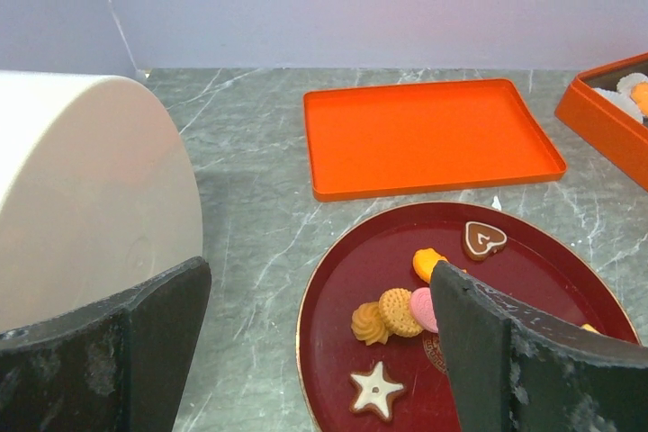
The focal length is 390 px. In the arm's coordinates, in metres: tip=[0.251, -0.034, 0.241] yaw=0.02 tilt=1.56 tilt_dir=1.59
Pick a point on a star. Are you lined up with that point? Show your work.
Star: at (379, 391)
Where the gripper would land, going straight down: (323, 405)
Gap right in the image ≈ 0.047 m
Gap up in the image ≈ 0.010 m
Image right, in the arm's axes = (cos(yaw), sin(yaw)) = (cos(0.02), sin(0.02)) = (1.000, 0.020)
Image up, in the arm's axes = (-sin(yaw), cos(yaw)) = (-0.020, 1.000)
Move = gap right × image right + gap up × image up = 0.047 × (1.000, 0.020) + 0.010 × (-0.020, 1.000) = (0.047, 0.011) m
Target = tip + move = (0.251, -0.034) + (0.047, 0.011) = (0.298, -0.023) m
Length of the move = √(0.047² + 0.011²) = 0.048 m
Lined up (within 0.02 m)? 0.048 ≥ 0.02, so no
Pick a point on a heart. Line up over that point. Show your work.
Heart: at (485, 238)
Where the gripper would land, going straight down: (323, 405)
Gap right in the image ≈ 0.170 m
Gap up in the image ≈ 0.167 m
Image right, in the arm's axes = (cos(yaw), sin(yaw)) = (cos(0.02), sin(0.02)) = (1.000, 0.020)
Image up, in the arm's axes = (-sin(yaw), cos(yaw)) = (-0.020, 1.000)
Move = gap right × image right + gap up × image up = 0.170 × (1.000, 0.020) + 0.167 × (-0.020, 1.000) = (0.167, 0.170) m
Target = tip + move = (0.251, -0.034) + (0.167, 0.170) = (0.418, 0.136) m
Length of the move = √(0.167² + 0.170²) = 0.238 m
Lined up before the move (within 0.02 m)? 0.238 ≥ 0.02, so no
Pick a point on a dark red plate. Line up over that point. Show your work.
Dark red plate: at (535, 270)
Where the gripper would land, going straight down: (323, 405)
Gap right in the image ≈ 0.220 m
Gap up in the image ≈ 0.135 m
Image right, in the arm's axes = (cos(yaw), sin(yaw)) = (cos(0.02), sin(0.02)) = (1.000, 0.020)
Image up, in the arm's axes = (-sin(yaw), cos(yaw)) = (-0.020, 1.000)
Move = gap right × image right + gap up × image up = 0.220 × (1.000, 0.020) + 0.135 × (-0.020, 1.000) = (0.217, 0.139) m
Target = tip + move = (0.251, -0.034) + (0.217, 0.139) = (0.468, 0.105) m
Length of the move = √(0.217² + 0.139²) = 0.258 m
Lined up before the move (within 0.02 m)? 0.258 ≥ 0.02, so no
